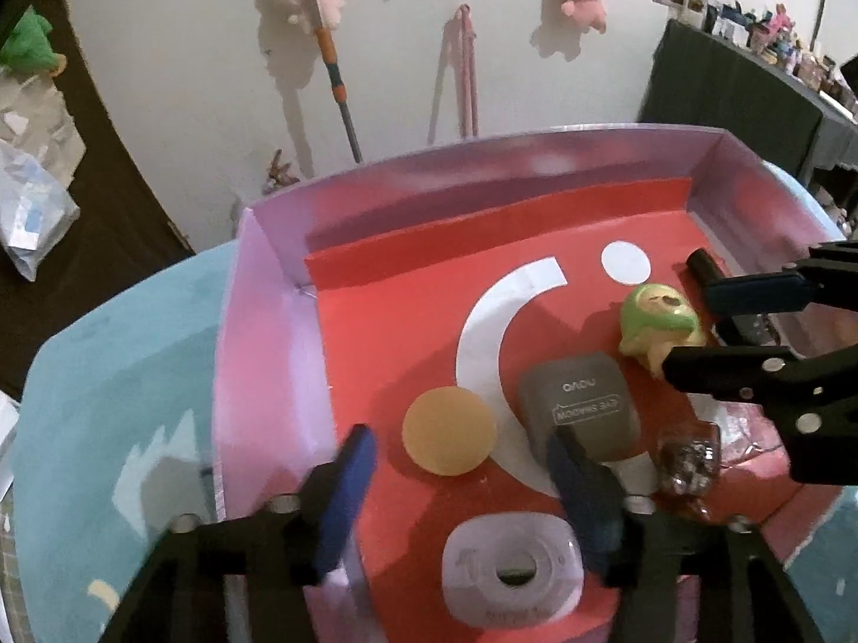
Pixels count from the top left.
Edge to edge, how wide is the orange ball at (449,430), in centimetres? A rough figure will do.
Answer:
4 centimetres
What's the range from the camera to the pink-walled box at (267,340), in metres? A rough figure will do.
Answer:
0.14 metres
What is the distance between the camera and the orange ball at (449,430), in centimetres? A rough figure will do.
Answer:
14 centimetres
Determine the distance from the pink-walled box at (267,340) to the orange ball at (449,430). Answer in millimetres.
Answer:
88 millimetres
